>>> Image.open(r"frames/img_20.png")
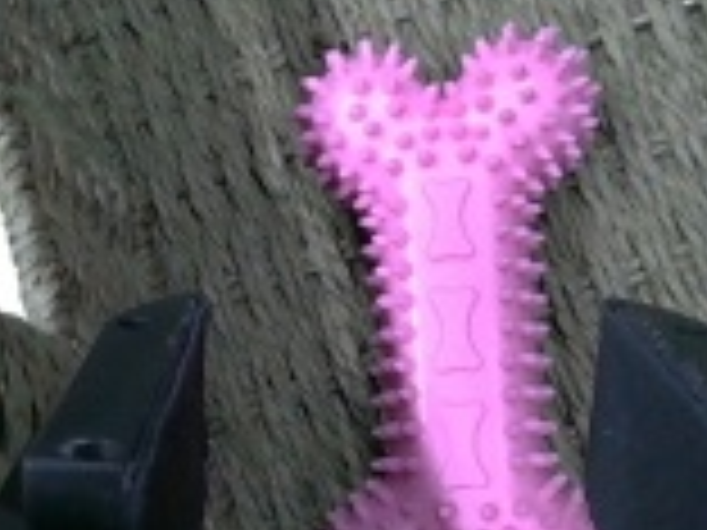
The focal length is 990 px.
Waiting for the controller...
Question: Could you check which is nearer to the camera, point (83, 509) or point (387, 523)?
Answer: point (83, 509)

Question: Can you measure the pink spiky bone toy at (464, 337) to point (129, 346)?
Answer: 9.7 cm

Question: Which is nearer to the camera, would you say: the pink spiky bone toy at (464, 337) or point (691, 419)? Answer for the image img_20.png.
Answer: point (691, 419)

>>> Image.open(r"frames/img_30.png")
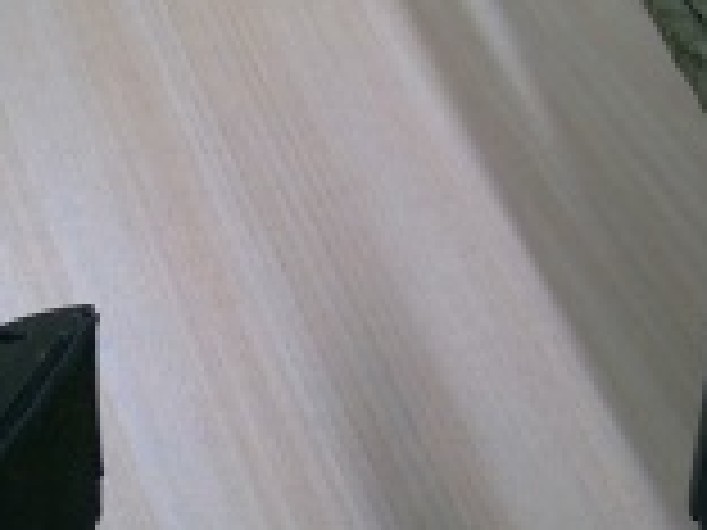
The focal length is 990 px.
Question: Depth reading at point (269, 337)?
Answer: 18.7 cm

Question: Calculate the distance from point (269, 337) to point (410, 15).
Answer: 7.3 cm

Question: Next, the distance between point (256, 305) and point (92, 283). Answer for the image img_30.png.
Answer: 3.3 cm

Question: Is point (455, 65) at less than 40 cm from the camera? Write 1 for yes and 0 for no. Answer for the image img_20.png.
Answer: 1

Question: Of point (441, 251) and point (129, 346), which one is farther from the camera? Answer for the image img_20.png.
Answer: point (441, 251)

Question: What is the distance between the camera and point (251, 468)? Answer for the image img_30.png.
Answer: 17.9 cm

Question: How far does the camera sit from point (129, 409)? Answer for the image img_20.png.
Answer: 7.7 cm

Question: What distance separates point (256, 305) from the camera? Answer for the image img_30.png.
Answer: 18.9 cm

